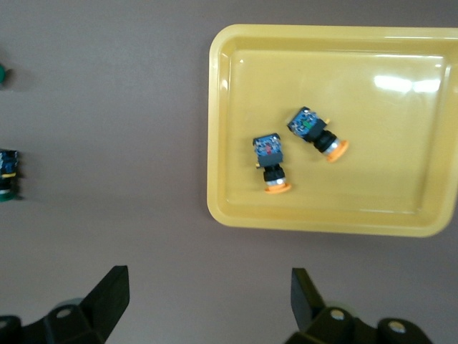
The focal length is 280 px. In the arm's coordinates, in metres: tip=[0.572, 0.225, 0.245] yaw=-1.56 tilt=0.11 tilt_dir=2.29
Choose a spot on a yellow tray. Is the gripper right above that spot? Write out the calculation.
Yellow tray: pixel (383, 82)
Going straight down, the gripper lands at: (235, 182)
Error right in the picture ≈ 0.198 m
Error up in the picture ≈ 0.138 m
Picture right, in the arm's axes = (cos(yaw), sin(yaw)) = (cos(-1.56), sin(-1.56)) = (0.011, -1.000)
Picture up, in the arm's axes = (-sin(yaw), cos(yaw)) = (1.000, 0.011)
Move = error right · picture right + error up · picture up = 0.198 · (0.011, -1.000) + 0.138 · (1.000, 0.011) = (0.140, -0.196) m
New position = tip + move = (0.572, 0.225) + (0.140, -0.196) = (0.712, 0.029) m
Length of the move = √(0.140² + (-0.196)²) = 0.241 m
Lined up (within 0.02 m)? 0.241 ≥ 0.02, so no
